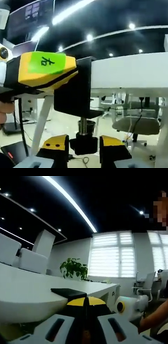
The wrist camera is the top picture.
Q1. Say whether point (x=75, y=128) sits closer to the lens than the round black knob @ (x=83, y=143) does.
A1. no

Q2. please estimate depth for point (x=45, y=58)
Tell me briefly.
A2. Somewhere near 0.2 feet.

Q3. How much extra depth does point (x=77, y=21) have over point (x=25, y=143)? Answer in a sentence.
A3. It's 6.8 feet deeper.

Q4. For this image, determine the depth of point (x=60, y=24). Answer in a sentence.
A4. I'd say 9.4 feet.

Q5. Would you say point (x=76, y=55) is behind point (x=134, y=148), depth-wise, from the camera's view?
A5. yes

